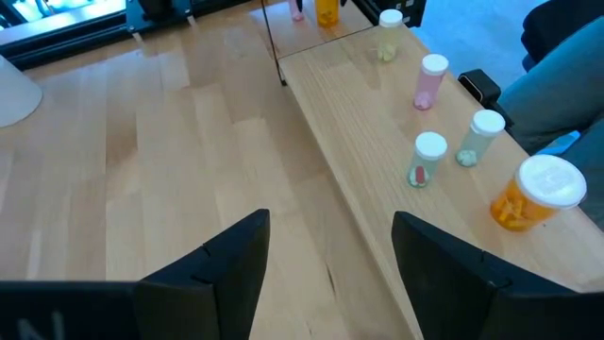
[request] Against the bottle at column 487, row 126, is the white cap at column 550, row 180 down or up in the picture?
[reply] down
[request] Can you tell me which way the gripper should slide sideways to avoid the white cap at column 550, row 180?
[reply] left
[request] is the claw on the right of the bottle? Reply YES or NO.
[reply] NO
